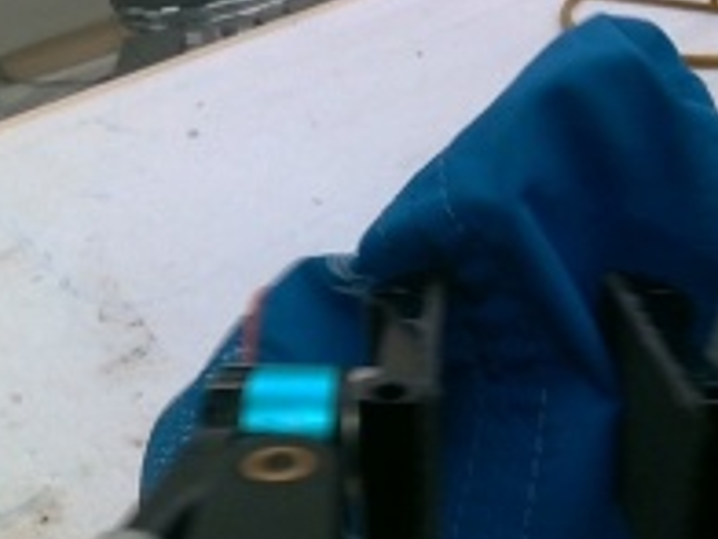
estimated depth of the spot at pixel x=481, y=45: 42 cm
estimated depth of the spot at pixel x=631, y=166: 11 cm
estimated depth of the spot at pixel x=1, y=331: 27 cm
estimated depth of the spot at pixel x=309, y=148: 35 cm
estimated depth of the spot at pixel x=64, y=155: 38 cm
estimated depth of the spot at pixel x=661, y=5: 43 cm
